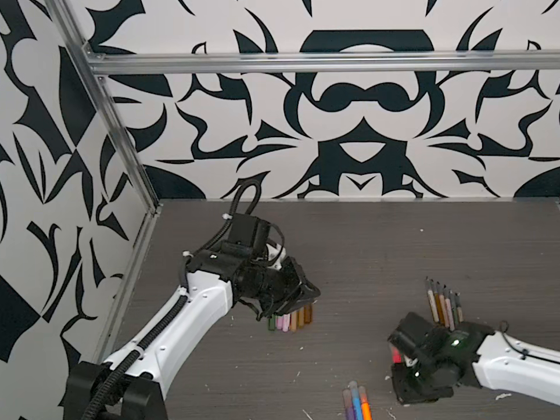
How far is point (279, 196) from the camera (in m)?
1.273
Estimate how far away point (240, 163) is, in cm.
118.4
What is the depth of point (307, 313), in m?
0.992
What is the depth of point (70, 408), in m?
0.440
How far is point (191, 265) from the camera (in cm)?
60.7
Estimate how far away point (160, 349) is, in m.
0.480
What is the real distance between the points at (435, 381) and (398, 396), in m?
0.084
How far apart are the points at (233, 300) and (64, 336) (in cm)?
51.9
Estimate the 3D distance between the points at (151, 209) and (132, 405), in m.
0.946
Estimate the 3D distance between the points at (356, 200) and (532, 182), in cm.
49.3
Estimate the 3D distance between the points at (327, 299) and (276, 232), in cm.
35.6
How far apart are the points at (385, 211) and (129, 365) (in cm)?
92.0
